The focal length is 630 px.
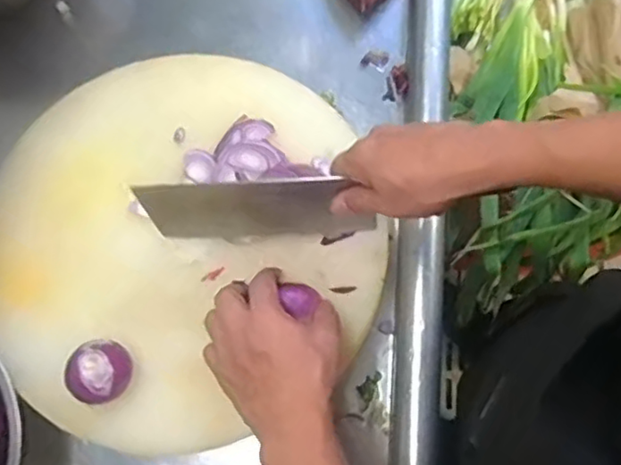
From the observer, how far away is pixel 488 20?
906 mm

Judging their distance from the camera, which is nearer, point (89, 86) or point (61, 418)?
point (61, 418)

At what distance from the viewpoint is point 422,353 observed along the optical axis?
0.59 m

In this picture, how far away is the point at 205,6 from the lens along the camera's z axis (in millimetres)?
750

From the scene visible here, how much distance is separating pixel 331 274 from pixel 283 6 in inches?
13.48

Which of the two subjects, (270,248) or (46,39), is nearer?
(270,248)

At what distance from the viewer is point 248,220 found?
0.56 meters

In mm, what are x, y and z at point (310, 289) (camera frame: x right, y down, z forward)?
(1, 50, 561)

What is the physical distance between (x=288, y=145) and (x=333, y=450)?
283 mm

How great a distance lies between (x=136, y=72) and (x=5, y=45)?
10.44 inches

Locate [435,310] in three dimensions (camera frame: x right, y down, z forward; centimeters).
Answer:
(12.1, 7.5, 60.2)

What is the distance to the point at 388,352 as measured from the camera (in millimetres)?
626

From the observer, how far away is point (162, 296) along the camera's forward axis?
593mm

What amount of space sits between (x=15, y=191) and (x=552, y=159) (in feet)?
1.57

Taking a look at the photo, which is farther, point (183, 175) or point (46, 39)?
point (46, 39)

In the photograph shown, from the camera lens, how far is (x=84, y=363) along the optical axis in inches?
20.74

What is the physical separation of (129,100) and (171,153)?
0.223 feet

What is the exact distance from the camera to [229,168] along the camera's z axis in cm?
57.7

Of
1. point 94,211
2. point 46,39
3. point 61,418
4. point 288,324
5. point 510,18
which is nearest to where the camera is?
point 288,324

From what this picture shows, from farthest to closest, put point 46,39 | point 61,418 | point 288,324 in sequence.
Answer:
1. point 46,39
2. point 61,418
3. point 288,324

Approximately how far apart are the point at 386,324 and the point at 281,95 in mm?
248

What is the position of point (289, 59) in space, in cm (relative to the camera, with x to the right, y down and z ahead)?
(-2.3, -19.7, 71.8)

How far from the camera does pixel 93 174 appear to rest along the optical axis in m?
0.62
